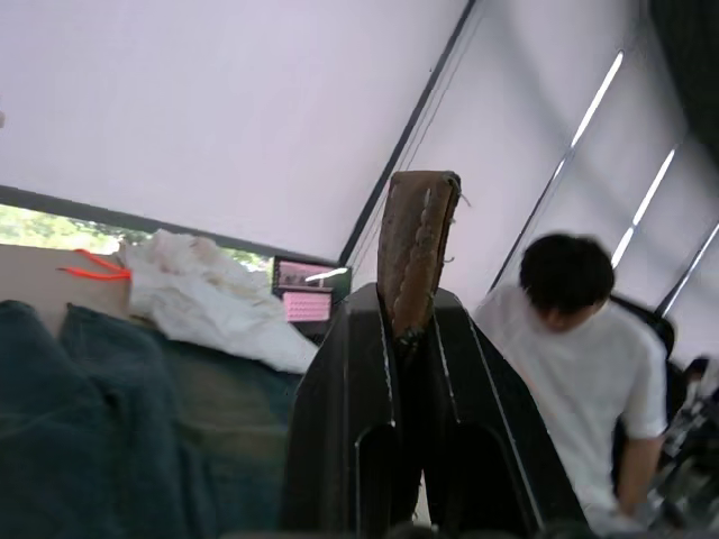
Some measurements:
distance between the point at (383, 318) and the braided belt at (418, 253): 0.5 in.
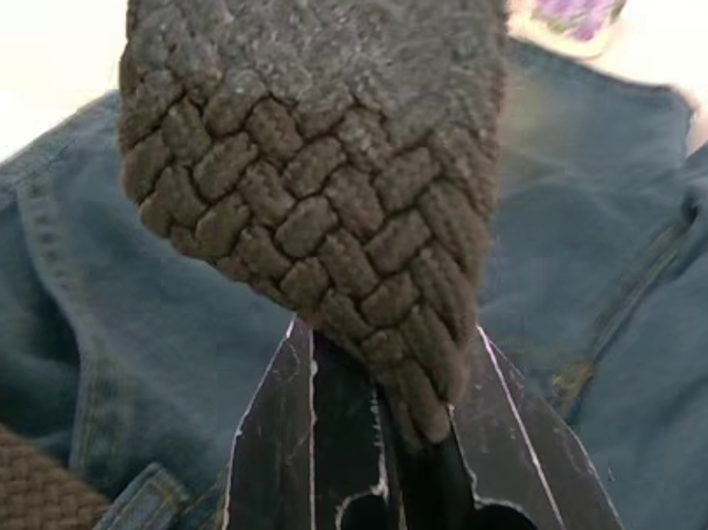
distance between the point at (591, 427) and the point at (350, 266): 7.2 in.
